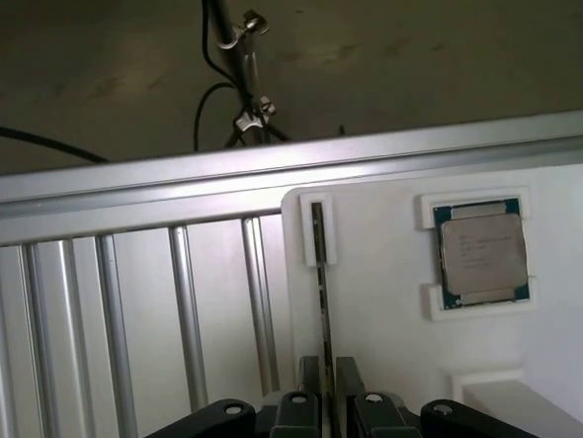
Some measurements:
[INFO] the ram at (323,278) or pixel (421,82) in front: the ram at (323,278)
[INFO] Distance (the white holder at (379,336), the square silver CPU at (481,250)): 0.068 m
[INFO] the white holder at (379,336) z-depth: 0.203 m
[INFO] the square silver CPU at (481,250) observed depth: 0.192 m
[INFO] line length pixel (74,49) to the ram at (323,278): 1.201 m
